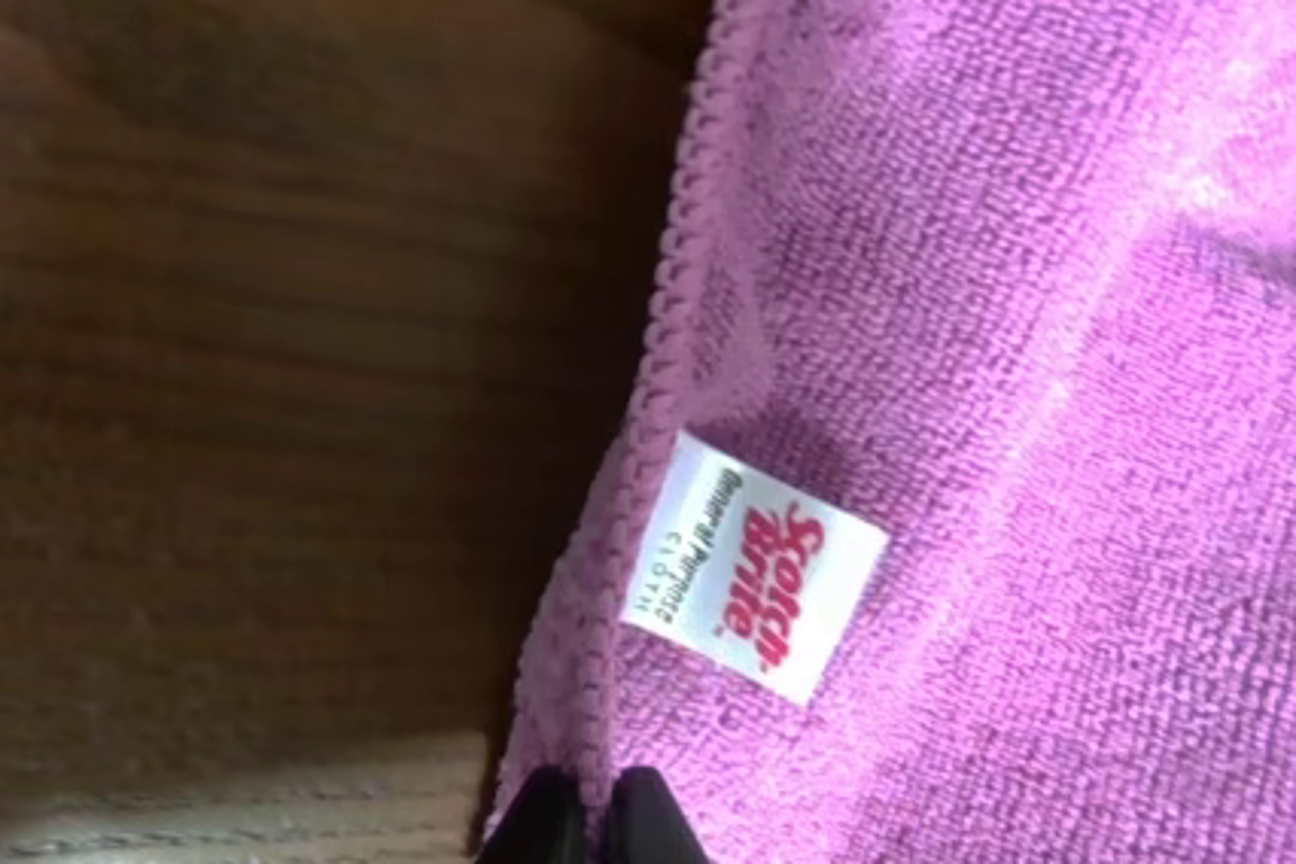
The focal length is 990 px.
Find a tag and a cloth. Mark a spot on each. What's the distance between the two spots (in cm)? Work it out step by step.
Tag: at (759, 558), depth ≈ 10.5 cm
Cloth: at (1105, 293), depth ≈ 11.7 cm
Offset in the image plane ≈ 5.3 cm
Depth offset = 11.7 - 10.5 = 1.2 cm
Straight-line distance = √(offset in the image plane² + depth offset²) = √(5.3² + 1.2²) = 5.4 cm
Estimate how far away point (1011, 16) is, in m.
0.100
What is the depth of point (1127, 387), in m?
0.128
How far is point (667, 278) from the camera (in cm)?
9.4
